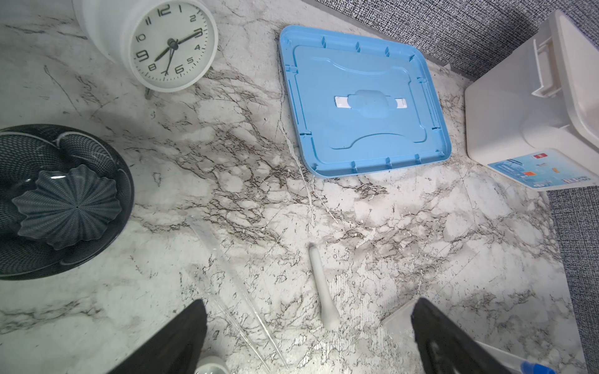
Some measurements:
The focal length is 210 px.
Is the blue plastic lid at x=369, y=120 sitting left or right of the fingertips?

Right, I think.

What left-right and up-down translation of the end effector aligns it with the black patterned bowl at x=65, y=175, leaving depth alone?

Just 228 mm to the left and 12 mm up.

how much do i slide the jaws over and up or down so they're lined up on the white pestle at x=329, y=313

That's 30 mm to the right and 162 mm down.

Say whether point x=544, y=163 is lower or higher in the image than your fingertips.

Point x=544, y=163 is higher in the image.

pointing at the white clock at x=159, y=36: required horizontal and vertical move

143 mm to the left and 124 mm up, roughly.

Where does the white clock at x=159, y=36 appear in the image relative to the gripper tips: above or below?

In the image, the white clock at x=159, y=36 is above the gripper tips.

